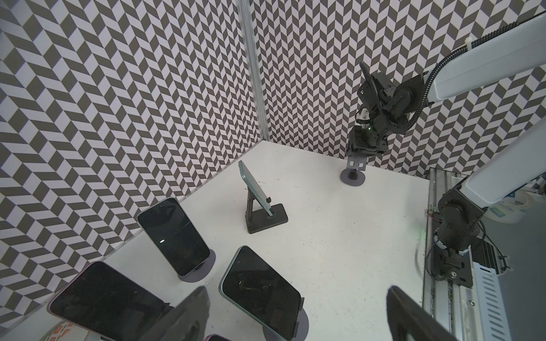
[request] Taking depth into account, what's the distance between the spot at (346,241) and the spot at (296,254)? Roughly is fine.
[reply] ~13 centimetres
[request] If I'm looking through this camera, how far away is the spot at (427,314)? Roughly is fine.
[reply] ~7 centimetres
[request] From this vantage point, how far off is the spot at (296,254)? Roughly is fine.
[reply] ~46 centimetres
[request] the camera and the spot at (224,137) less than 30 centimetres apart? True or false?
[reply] false
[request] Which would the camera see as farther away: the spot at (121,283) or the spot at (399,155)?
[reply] the spot at (399,155)
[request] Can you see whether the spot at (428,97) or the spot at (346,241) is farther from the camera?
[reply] the spot at (346,241)
